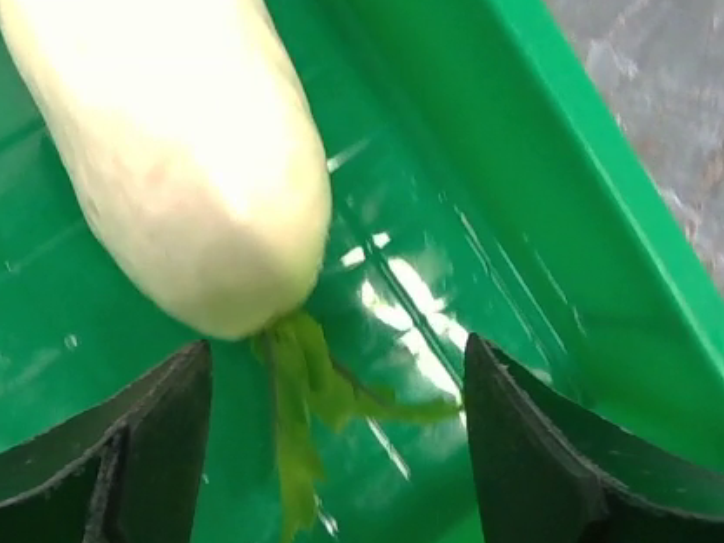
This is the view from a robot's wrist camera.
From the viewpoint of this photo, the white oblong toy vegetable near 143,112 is fourteen centimetres away.
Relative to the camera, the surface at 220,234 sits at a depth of fourteen centimetres.
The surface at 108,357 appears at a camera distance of eighteen centimetres.
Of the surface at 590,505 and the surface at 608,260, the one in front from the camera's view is the surface at 590,505.
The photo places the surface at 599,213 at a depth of fifteen centimetres.
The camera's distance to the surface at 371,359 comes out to twenty centimetres.
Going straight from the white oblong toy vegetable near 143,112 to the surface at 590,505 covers eleven centimetres.
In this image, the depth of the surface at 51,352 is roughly eighteen centimetres.
